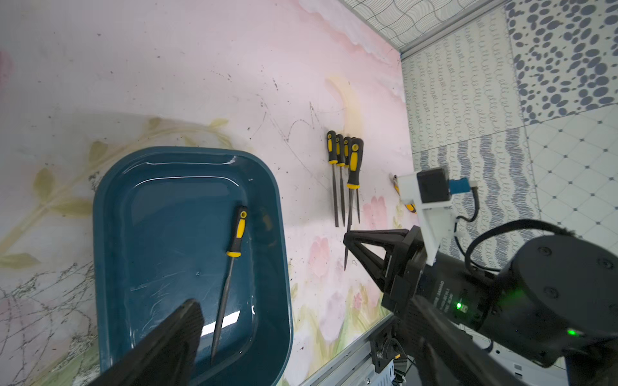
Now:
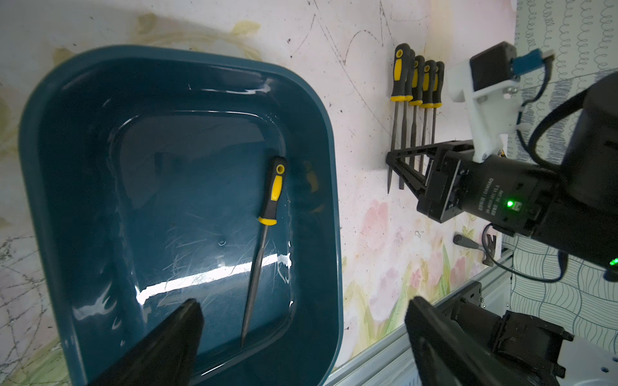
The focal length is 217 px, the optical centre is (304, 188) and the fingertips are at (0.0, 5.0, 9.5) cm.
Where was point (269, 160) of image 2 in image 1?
[234, 208]
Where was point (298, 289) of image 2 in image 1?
[258, 312]
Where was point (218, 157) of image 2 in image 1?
[197, 207]
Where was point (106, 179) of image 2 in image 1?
[117, 226]
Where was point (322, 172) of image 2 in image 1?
[273, 216]
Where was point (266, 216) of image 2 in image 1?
[232, 250]
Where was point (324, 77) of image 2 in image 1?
[274, 150]
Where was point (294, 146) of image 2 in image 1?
[254, 198]
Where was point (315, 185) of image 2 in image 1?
[269, 225]
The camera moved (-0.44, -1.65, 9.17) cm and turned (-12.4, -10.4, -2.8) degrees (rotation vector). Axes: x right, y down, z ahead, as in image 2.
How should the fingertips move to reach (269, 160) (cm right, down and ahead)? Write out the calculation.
Same point in image 1: (234, 208)
Lens distortion: small
Without the rotation = (234, 208) rotated by (12.4, 10.4, 2.8) degrees = (276, 158)
Disparity in x = 276 - 269 = 7 px, too small to triangulate
Depth by eye ≈ 21.1 cm
Right of the camera ≈ -3.4 cm
Down from the camera ≈ -2.5 cm
From the fingertips = (right, down, depth) - fingertips = (-3.4, -2.5, 21.1) - (0.0, 5.0, 9.5) = (-3.4, -7.5, 11.6) cm
Between the fingers? no
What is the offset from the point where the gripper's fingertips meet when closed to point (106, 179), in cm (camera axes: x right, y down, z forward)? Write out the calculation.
Same point in image 1: (117, 226)
Lens distortion: small
Without the rotation = (117, 226) rotated by (12.4, 10.4, 2.8) degrees = (178, 170)
Disparity in x = 178 - 106 = 72 px
Pixels from centre = 178 - 304 = -126 px
Depth = (focal length · move right - pixels from centre · move ahead) / disparity = (217 · (-0.44) - (-126) · 9.17) / 72 = (-95.48 - (-1155.42)) / 72 = 1059.94 / 72 = 14.7 cm
Right of the camera = (x - centre x) · depth / focal length = (106 - 304) · 14.7 / 217 = -13.4 cm
Down from the camera = (y - centre y) · depth / focal length = (179 - 188) · 14.7 / 217 = -0.6 cm
From the fingertips = (right, down, depth) - fingertips = (-13.4, -0.6, 14.7) - (0.0, 5.0, 9.5) = (-13.4, -5.6, 5.2) cm
Between the fingers? no
